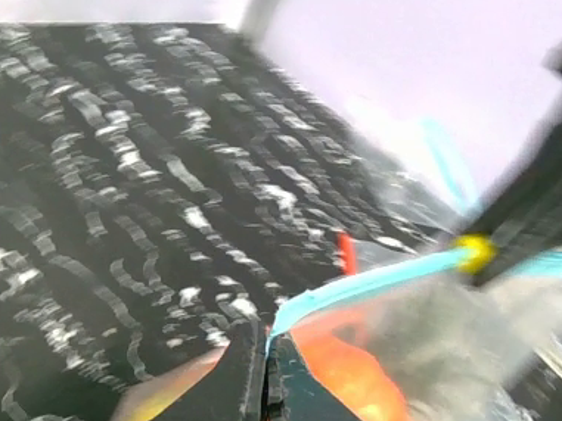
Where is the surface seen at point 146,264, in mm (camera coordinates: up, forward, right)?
(-45, 476, -112)

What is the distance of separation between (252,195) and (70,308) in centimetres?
26.0

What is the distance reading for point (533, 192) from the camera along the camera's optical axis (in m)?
0.176

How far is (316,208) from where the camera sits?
65.5 centimetres

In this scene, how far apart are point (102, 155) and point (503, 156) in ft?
1.796

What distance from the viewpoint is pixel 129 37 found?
777 mm

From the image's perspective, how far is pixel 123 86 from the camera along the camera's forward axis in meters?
0.675

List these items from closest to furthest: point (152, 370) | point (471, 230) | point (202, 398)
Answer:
point (202, 398), point (471, 230), point (152, 370)

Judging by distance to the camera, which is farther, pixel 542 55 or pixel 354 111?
pixel 354 111

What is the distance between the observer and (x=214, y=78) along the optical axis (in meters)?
0.791

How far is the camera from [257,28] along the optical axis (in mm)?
1001

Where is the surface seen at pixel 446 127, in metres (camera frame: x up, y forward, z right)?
(0.120, 0.855, 0.240)

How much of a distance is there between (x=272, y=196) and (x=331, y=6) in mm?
423

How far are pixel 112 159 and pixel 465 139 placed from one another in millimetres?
513

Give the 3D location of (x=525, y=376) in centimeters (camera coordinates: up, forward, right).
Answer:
(-17.2, 58.3, 25.4)

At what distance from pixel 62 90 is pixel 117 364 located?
0.344 meters

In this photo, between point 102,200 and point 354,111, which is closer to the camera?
point 102,200

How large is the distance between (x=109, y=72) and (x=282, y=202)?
0.846ft

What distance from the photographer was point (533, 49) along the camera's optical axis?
766mm

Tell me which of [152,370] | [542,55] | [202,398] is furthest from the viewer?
[542,55]

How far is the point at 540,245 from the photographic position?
18.1cm

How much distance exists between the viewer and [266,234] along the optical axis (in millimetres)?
576

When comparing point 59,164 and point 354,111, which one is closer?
point 59,164
